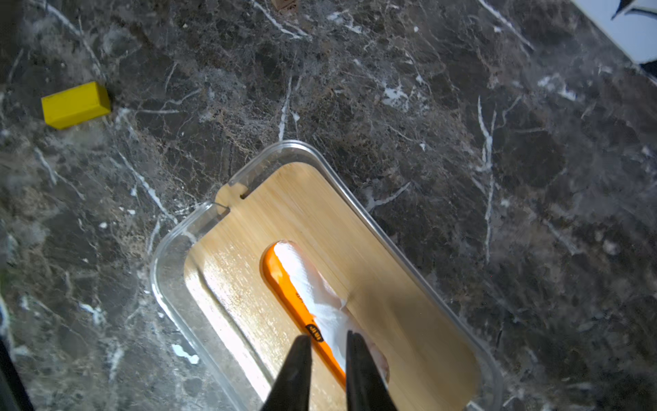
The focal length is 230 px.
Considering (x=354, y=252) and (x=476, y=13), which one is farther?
(x=476, y=13)

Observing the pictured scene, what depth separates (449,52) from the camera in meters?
0.266

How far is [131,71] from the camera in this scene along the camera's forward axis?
26.5cm

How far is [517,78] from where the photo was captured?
260 millimetres

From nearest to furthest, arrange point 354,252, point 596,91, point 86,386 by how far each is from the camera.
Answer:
point 354,252 → point 86,386 → point 596,91

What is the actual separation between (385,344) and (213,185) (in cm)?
21.4

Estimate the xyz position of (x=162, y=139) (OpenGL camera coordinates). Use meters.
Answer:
(-0.180, 0.074, -0.253)

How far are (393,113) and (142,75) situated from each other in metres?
0.290

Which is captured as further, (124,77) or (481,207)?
(124,77)

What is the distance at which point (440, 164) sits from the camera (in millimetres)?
247

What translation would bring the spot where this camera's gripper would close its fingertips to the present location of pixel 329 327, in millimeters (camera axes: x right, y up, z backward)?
(2, -15, -45)

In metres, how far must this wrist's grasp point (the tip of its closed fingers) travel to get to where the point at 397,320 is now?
0.060

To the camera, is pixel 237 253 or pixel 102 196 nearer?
pixel 237 253

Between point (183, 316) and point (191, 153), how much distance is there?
0.561 feet

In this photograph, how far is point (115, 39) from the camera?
0.889 ft

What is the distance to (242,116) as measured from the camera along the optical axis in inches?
10.08

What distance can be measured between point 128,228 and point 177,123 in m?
0.116

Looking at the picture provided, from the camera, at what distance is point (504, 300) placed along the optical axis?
8.92 inches

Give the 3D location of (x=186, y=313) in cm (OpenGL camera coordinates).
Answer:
(-8.7, -6.0, -14.4)

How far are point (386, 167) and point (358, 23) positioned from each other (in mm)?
167

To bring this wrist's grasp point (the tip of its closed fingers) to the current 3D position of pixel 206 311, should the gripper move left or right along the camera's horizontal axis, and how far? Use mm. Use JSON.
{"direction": "left", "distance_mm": 75}

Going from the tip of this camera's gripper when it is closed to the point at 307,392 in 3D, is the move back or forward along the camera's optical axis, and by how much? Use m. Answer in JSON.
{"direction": "back", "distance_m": 0.021}

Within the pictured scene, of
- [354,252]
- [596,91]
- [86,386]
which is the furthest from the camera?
[596,91]

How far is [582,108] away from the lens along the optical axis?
10.03 inches

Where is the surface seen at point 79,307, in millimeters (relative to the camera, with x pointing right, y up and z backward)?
(-244, -89, -228)

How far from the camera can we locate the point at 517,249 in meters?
0.234

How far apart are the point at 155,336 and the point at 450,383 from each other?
25.5cm
